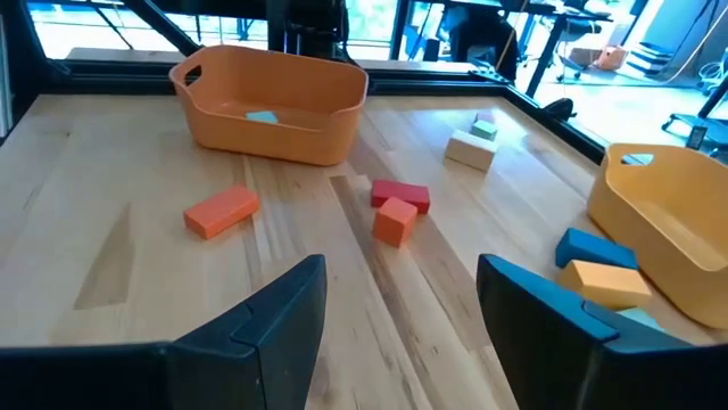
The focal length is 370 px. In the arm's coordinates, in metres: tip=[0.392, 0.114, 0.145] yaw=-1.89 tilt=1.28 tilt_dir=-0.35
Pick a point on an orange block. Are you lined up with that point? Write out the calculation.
Orange block: pixel (225, 208)
Going straight down, the gripper lands: below the image
Error right in the image: about -0.124 m
Error up in the image: about 0.181 m
Image right, in the arm's axes = (cos(yaw), sin(yaw)) = (cos(-1.89), sin(-1.89)) = (-0.314, -0.949)
Image up, in the arm's axes = (-sin(yaw), cos(yaw)) = (0.949, -0.314)
Move = error right * image right + error up * image up = -0.124 * (-0.314, -0.949) + 0.181 * (0.949, -0.314) = (0.211, 0.061) m
Target = tip + move = (0.392, 0.114) + (0.211, 0.061) = (0.603, 0.175) m
Distance to move = sqrt(0.211^2 + 0.061^2) = 0.220 m
Lined up (within 0.02 m)? 0.220 >= 0.02, so no
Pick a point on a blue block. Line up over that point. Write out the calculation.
Blue block: pixel (582, 246)
Going straight down, the gripper lands: below the image
Error right in the image: about 0.201 m
Error up in the image: about 0.172 m
Image right, in the arm's axes = (cos(yaw), sin(yaw)) = (cos(-1.89), sin(-1.89)) = (-0.314, -0.949)
Image up, in the arm's axes = (-sin(yaw), cos(yaw)) = (0.949, -0.314)
Move = error right * image right + error up * image up = 0.201 * (-0.314, -0.949) + 0.172 * (0.949, -0.314) = (0.100, -0.245) m
Target = tip + move = (0.392, 0.114) + (0.100, -0.245) = (0.492, -0.131) m
Distance to move = sqrt(0.100^2 + (-0.245)^2) = 0.265 m
Lined up before the move (within 0.02 m)? 0.265 >= 0.02, so no
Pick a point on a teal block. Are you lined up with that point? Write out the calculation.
Teal block: pixel (484, 130)
Going straight down, the gripper lands: below the image
Error right in the image: about 0.160 m
Error up in the image: about 0.393 m
Image right, in the arm's axes = (cos(yaw), sin(yaw)) = (cos(-1.89), sin(-1.89)) = (-0.314, -0.949)
Image up, in the arm's axes = (-sin(yaw), cos(yaw)) = (0.949, -0.314)
Move = error right * image right + error up * image up = 0.160 * (-0.314, -0.949) + 0.393 * (0.949, -0.314) = (0.323, -0.275) m
Target = tip + move = (0.392, 0.114) + (0.323, -0.275) = (0.715, -0.161) m
Distance to move = sqrt(0.323^2 + (-0.275)^2) = 0.424 m
Lined up (within 0.02 m)? 0.424 >= 0.02, so no
